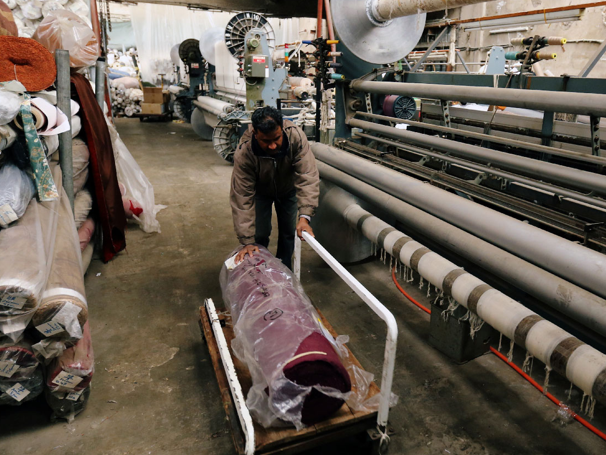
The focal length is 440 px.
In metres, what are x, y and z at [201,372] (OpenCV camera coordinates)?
(-0.49, 0.71, 2.26)

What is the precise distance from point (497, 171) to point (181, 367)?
1.84 meters

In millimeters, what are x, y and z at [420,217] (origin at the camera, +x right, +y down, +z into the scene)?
(565, -50, 2084)

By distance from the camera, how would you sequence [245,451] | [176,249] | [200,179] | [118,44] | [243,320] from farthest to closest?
[118,44], [200,179], [176,249], [243,320], [245,451]

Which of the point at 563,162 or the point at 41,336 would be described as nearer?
the point at 41,336

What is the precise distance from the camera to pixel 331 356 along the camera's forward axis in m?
1.50

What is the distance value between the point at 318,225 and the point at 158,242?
1.40 m

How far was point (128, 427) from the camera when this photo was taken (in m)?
1.93

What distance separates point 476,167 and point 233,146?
4.54 metres

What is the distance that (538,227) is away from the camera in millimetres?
1742

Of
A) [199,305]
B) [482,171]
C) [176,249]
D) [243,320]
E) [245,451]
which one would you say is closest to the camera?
[245,451]

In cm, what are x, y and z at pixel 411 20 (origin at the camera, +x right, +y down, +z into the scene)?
(77, -145, 303)

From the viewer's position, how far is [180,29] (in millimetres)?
11617

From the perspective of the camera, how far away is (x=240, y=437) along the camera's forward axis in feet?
5.15

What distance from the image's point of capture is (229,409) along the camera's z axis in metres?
1.69

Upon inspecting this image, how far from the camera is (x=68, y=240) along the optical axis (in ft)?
7.45

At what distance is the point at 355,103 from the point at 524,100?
165cm

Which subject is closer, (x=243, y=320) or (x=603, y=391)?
(x=603, y=391)

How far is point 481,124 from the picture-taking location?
269 centimetres

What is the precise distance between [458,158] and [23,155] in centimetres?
219

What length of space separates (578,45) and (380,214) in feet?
22.3

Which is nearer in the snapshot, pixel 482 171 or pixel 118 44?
pixel 482 171

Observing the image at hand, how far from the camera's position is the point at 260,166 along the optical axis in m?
2.34
